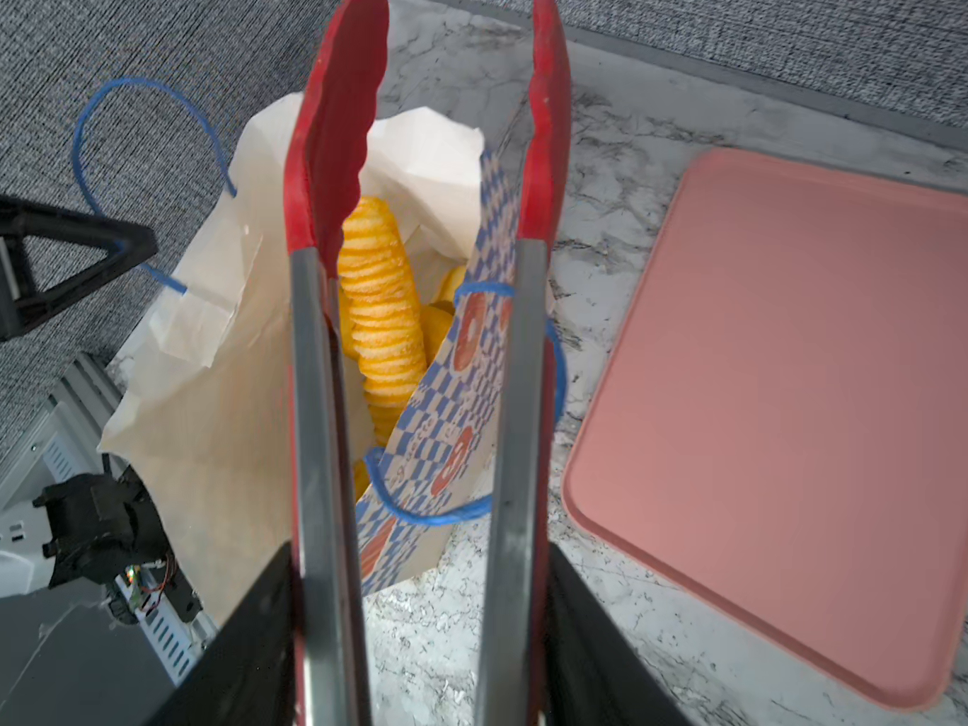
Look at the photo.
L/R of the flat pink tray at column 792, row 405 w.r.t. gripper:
right
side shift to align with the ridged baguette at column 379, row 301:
1.1 in left
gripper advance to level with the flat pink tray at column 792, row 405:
10.1 in
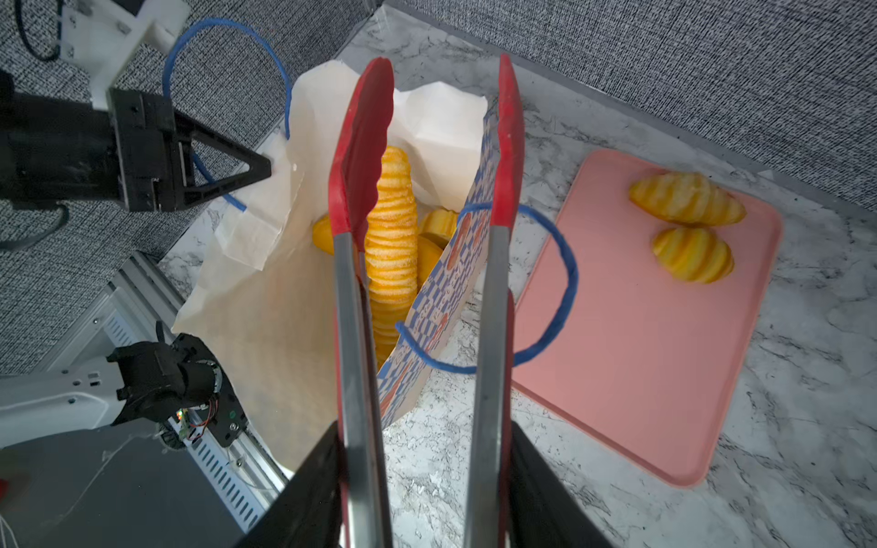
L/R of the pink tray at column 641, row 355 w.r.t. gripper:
right
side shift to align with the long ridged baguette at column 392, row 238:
1.2 in left
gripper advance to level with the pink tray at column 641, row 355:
9.8 in
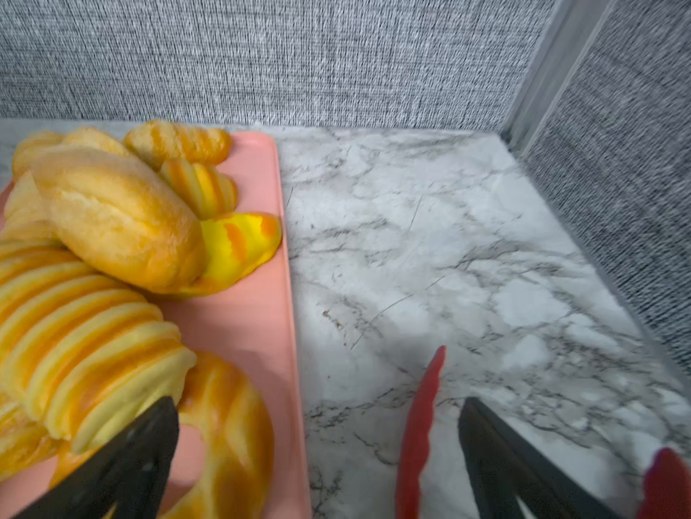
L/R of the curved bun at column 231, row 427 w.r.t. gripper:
left
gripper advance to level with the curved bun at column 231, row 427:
1.3 in
